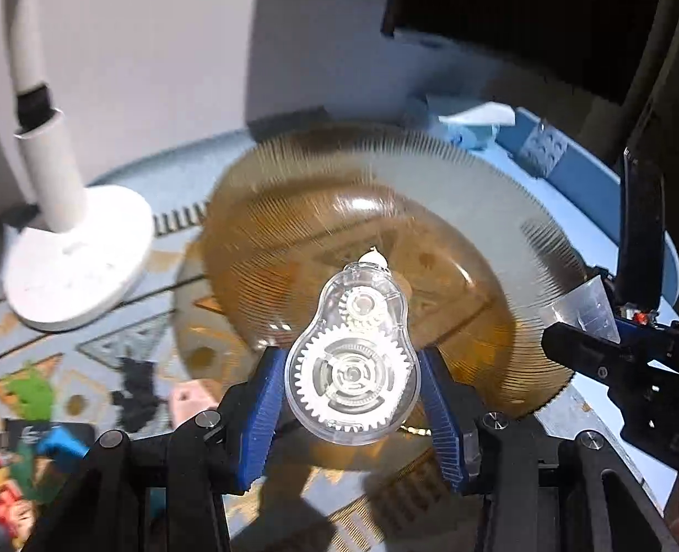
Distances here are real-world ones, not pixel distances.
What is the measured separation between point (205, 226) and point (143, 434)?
0.13 metres

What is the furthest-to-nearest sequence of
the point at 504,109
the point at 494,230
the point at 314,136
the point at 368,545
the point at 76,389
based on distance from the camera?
the point at 504,109
the point at 494,230
the point at 314,136
the point at 76,389
the point at 368,545

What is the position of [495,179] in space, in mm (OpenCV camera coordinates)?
(143, -88, 279)

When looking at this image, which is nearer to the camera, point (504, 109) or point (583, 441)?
point (583, 441)

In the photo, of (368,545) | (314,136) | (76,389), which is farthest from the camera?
(314,136)

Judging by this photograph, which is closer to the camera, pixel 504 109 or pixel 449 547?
pixel 449 547

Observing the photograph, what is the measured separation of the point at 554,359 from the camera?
13.3 cm

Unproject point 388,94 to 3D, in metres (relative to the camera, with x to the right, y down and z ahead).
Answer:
(0.066, -0.249, 0.413)

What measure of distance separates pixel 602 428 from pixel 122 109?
517mm

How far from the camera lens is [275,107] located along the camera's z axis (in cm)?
35.0

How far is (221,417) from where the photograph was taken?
7.9 centimetres

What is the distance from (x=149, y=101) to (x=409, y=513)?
1.295 ft

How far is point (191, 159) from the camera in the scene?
0.32m

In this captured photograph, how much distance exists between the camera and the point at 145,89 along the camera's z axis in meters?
0.25

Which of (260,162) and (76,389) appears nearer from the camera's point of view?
(76,389)

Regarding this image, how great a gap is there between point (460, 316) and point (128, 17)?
385 mm

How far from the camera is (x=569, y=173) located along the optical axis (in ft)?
1.35

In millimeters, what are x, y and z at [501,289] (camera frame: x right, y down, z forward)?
(142, 13, 274)

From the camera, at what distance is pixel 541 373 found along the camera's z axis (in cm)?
17.3

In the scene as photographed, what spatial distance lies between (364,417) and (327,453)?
3.75 inches

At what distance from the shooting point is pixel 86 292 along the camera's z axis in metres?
0.20

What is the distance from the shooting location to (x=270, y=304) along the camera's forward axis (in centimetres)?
22.6

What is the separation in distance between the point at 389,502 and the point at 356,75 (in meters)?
0.43
